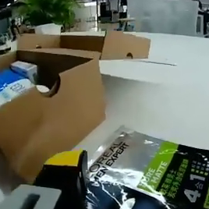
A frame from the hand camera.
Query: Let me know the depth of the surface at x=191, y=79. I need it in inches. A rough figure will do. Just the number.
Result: 13
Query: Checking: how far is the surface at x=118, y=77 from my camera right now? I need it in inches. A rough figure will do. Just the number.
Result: 15
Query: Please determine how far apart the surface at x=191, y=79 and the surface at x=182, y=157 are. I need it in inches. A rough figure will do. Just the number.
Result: 9
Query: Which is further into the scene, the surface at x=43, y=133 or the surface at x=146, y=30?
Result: surface at x=146, y=30
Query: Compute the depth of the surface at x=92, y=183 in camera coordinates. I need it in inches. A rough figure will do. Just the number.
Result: 6
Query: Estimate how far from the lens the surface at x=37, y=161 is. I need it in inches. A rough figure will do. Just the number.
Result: 6
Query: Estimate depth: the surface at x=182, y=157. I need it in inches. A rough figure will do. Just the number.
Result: 6
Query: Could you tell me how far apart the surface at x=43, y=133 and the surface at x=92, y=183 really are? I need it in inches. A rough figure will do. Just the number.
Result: 3
